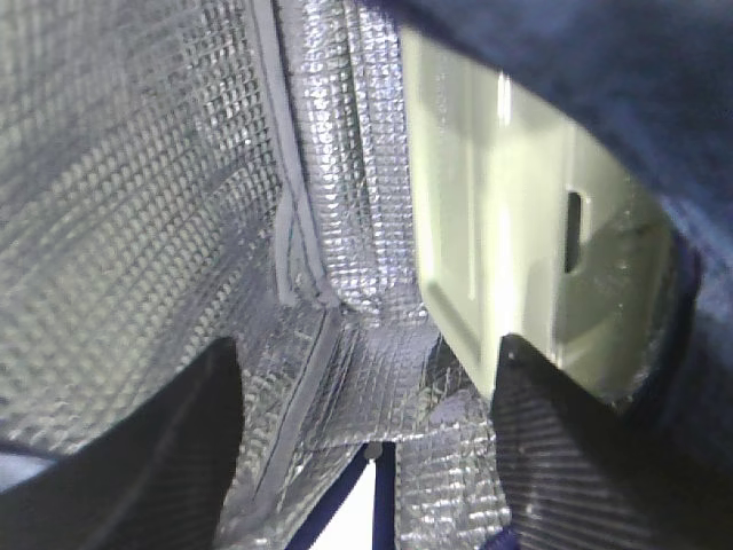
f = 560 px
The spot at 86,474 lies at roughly 7.2 cm from the camera.
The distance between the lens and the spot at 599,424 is 8.3 cm.
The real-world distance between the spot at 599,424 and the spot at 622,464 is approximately 1.1 cm.
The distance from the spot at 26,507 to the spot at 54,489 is 0.4 cm.
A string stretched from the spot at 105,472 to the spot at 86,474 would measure 0.2 cm.
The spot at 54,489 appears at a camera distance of 6.9 cm.
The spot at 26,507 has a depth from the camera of 6.5 cm.
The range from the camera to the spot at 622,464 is 7.3 cm.
